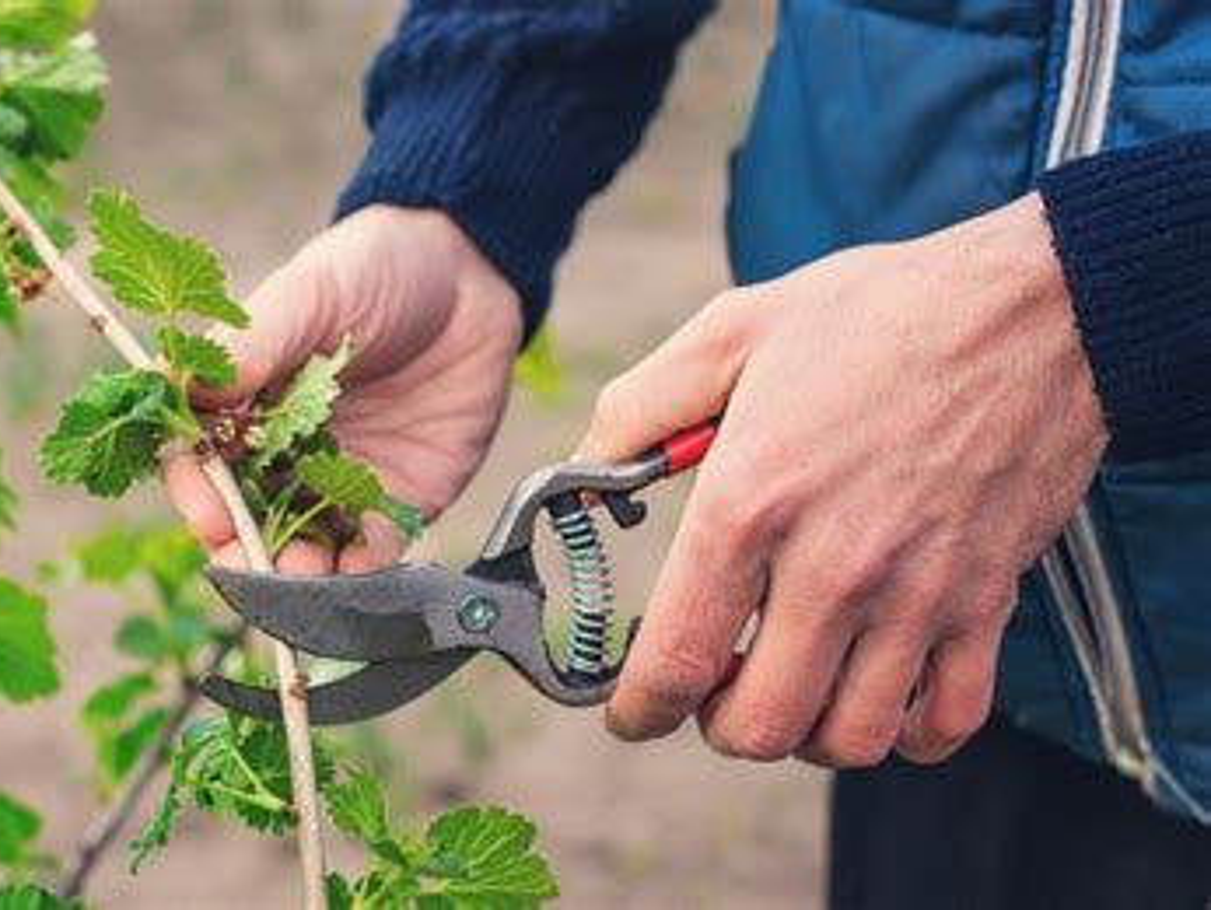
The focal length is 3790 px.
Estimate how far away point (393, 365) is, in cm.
93.7
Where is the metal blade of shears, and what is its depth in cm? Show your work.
Location: (376, 610)
Opposite edges: (222, 596), (533, 610)
Span in the image = √((533 - 222)² + (610 - 596)²) = 311 px
Physical span ≈ 6.7 cm
Distance from the camera = focal length · physical span / span in the image = 3790 · 6.7 / 311 = 81.6 cm
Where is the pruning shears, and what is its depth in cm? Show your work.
Location: (460, 603)
Opposite edges: (204, 694), (712, 439)
Span in the image = √((712 - 204)² + (694 - 439)²) = 568 px
Physical span ≈ 12.3 cm
Distance from the camera = focal length · physical span / span in the image = 3790 · 12.3 / 568 = 82.1 cm
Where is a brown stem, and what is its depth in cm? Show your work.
Location: (141, 775)
Opposite edges: (64, 894), (236, 631)
Span in the image = √((236 - 64)² + (894 - 631)²) = 314 px
Physical span ≈ 8.5 cm
Distance from the camera = focal length · physical span / span in the image = 3790 · 8.5 / 314 = 102.6 cm
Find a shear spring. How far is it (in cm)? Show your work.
Location: (586, 586)
Opposite edges: (575, 498), (596, 670)
Span in the image = √((596 - 575)² + (670 - 498)²) = 173 px
Physical span ≈ 3.7 cm
Distance from the camera = focal length · physical span / span in the image = 3790 · 3.7 / 173 = 81.1 cm
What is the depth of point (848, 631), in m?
0.78
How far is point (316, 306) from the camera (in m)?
0.89
